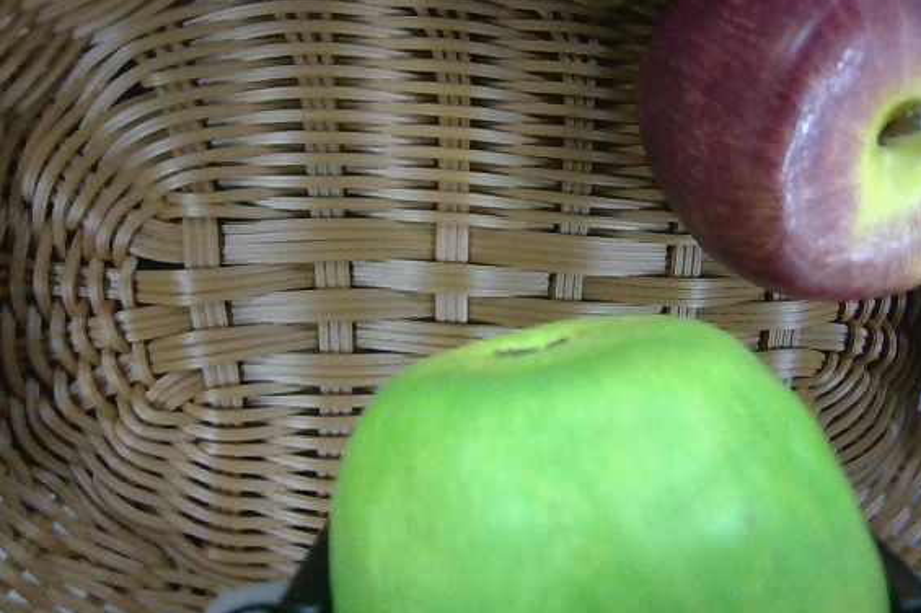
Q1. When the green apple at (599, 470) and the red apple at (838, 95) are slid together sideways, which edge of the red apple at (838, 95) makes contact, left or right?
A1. left

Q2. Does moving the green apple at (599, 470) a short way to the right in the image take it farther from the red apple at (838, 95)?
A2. no

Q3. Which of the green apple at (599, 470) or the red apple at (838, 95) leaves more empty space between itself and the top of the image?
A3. the green apple

